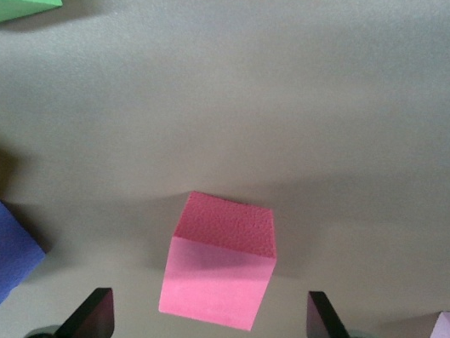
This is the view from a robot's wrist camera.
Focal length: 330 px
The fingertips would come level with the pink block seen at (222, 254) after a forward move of 24 mm.
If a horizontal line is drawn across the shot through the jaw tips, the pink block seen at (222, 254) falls above it.
